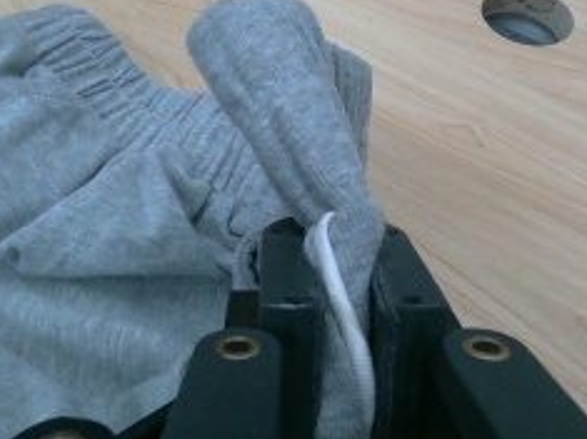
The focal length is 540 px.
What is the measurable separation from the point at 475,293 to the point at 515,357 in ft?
0.49

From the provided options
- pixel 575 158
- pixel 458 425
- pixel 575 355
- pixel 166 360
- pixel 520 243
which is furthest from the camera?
pixel 575 158

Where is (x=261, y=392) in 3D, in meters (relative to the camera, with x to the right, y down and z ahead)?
(-0.004, 0.020, 0.061)

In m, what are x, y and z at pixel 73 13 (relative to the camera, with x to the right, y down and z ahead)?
(-0.096, -0.090, 0.234)

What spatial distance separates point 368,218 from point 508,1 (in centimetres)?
28.3

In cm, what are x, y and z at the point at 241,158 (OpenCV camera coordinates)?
(-1.9, -2.2, 19.4)

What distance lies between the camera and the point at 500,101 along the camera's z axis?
10.53 inches

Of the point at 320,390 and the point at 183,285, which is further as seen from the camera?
the point at 183,285

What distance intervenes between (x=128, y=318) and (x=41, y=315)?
2.9 cm

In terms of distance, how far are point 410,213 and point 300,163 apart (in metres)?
0.14

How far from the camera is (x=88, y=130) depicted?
0.20 m

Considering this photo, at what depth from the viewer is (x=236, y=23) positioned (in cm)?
10.6

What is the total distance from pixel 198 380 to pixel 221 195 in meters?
0.13

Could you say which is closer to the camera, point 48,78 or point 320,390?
point 320,390

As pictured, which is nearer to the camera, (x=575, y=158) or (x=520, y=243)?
(x=520, y=243)

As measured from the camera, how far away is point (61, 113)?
20.0 cm

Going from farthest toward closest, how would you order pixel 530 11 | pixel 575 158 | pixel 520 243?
pixel 530 11 > pixel 575 158 > pixel 520 243

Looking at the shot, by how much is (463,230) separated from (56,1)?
0.25 m

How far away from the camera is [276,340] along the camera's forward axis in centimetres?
7.1

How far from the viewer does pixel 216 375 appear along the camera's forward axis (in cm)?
6.4

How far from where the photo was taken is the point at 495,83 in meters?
0.27

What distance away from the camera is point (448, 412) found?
0.07 meters

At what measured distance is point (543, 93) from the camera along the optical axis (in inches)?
10.66
